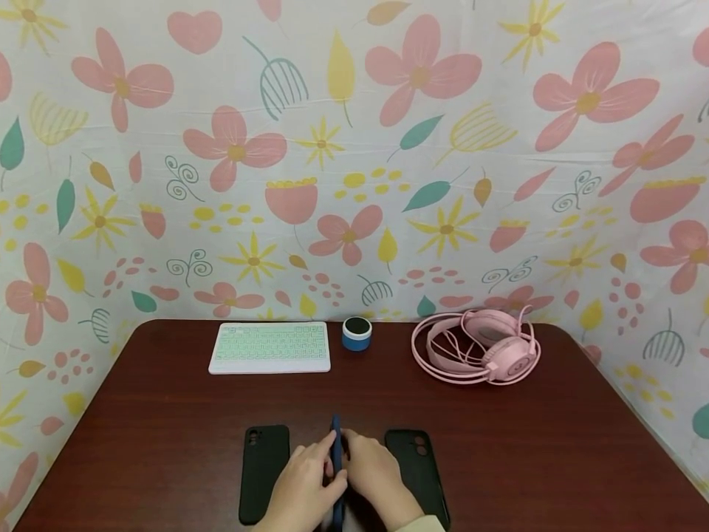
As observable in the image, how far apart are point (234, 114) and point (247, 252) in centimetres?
27.4

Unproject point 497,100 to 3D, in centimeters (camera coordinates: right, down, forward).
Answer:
(18.8, -24.5, 49.1)

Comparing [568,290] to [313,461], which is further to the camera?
[568,290]

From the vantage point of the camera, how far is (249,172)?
541mm

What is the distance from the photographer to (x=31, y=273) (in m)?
0.45

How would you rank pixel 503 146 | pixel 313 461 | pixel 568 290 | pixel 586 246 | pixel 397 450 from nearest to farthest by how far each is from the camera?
pixel 313 461
pixel 503 146
pixel 397 450
pixel 586 246
pixel 568 290

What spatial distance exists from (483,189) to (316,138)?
281 millimetres

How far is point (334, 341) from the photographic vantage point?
79.6 cm

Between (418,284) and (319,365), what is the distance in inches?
10.91

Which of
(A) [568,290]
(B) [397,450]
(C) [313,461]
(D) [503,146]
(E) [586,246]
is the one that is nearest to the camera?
(C) [313,461]

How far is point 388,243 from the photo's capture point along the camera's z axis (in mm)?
681

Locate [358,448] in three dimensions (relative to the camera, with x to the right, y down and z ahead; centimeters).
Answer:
(0.5, 28.9, 50.5)

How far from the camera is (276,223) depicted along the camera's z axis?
60.8 centimetres

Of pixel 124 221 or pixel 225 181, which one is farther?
pixel 124 221

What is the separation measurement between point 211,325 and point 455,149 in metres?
0.65

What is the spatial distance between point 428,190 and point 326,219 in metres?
0.18

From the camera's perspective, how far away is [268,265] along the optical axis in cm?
68.1

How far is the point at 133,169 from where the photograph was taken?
53.7 cm

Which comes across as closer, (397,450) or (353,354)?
(397,450)

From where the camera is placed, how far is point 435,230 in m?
0.65

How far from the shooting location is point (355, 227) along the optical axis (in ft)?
2.09

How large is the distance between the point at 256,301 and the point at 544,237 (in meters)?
0.58

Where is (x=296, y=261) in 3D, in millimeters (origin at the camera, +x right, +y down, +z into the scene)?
(-116, -10, 681)
